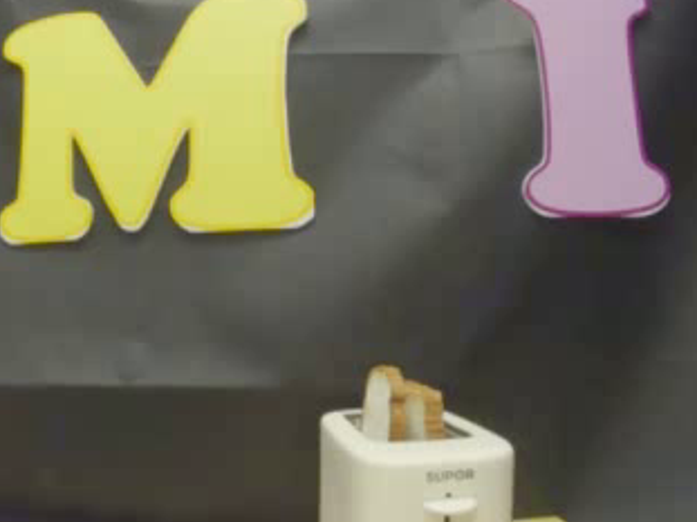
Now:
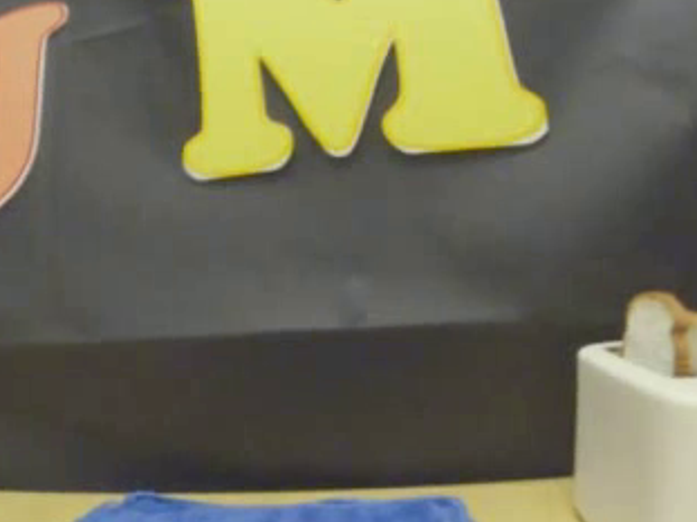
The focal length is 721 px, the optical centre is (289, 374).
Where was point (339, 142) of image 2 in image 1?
[132, 218]
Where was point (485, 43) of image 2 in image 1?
[267, 134]
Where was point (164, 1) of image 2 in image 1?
[2, 74]
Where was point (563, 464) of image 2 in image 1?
[311, 518]
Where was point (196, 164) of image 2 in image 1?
[9, 230]
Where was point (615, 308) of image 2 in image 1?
[357, 379]
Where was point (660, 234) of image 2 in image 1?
[406, 313]
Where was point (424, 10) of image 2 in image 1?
[219, 100]
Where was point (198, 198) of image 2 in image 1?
[9, 259]
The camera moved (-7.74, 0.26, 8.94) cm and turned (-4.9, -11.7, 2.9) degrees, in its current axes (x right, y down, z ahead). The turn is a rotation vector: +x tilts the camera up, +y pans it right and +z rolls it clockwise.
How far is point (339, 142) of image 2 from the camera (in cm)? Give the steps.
Match in image 1: (132, 218)
Lens distortion: too large to triangulate
Depth ≈ 66.7 cm
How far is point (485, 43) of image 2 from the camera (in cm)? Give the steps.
Match in image 1: (267, 134)
Lens distortion: too large to triangulate
Depth ≈ 59.9 cm
